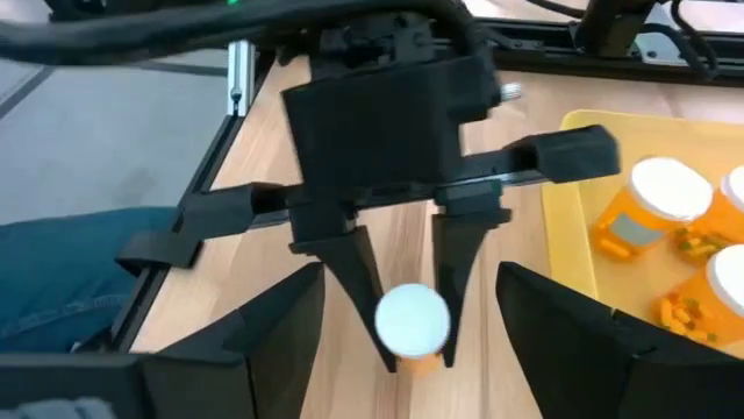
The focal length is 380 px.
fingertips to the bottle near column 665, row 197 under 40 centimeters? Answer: yes
